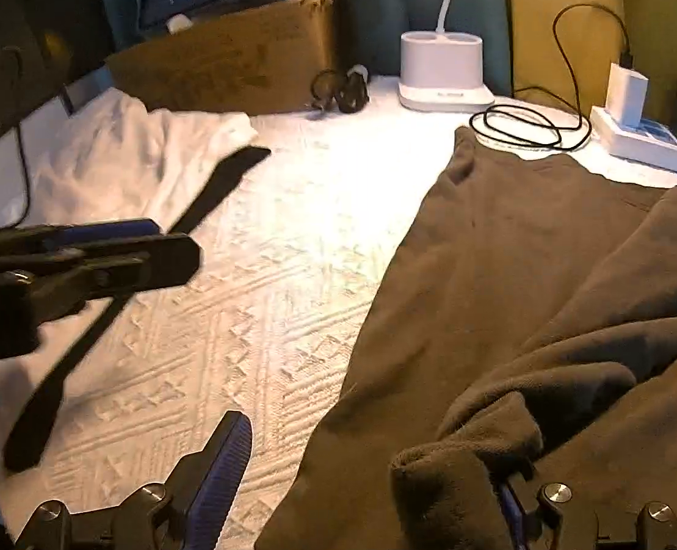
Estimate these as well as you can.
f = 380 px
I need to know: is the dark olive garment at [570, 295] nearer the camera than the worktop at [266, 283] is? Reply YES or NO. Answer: YES.
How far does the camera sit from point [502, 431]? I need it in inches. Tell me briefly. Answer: Point [502, 431] has a depth from the camera of 3 in.
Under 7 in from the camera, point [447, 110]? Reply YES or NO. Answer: NO.
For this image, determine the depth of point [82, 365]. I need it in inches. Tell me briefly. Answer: The distance from the camera to point [82, 365] is 8 in.
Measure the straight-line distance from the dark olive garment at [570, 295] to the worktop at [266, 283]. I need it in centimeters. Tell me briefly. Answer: distance from the dark olive garment at [570, 295] to the worktop at [266, 283] is roughly 16 cm
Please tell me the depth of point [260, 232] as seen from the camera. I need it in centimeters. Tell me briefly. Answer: Seen from the camera, point [260, 232] lies at a depth of 25 cm.
